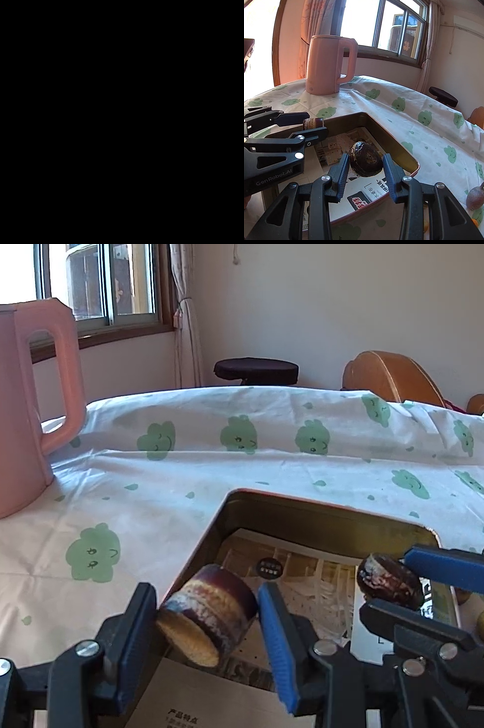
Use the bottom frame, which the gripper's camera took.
[request] What's the 3D distance the shallow gold tin tray at <240, 500> to the pink kettle at <2, 413> (centimeters)?
[reply] 23.8 centimetres.
[request] Tell me how far into the scene the shallow gold tin tray at <240, 500> sits, measured from the camera. In centimeters, please.
[reply] 21.1 centimetres.
[request] The surface at <210, 336> — depth (centimeters)?
[reply] 232.1 centimetres.
[request] camera to the pink kettle at <2, 413> distance pls
In centimeters, please.
[reply] 21.6 centimetres.
[request] Which is nearer in depth, the surface at <70, 438> or the surface at <379, 368>?
[reply] The surface at <70, 438>.
[request] From where this photo was taken, how far away is the surface at <337, 464> (centimeters)?
[reply] 34.9 centimetres.
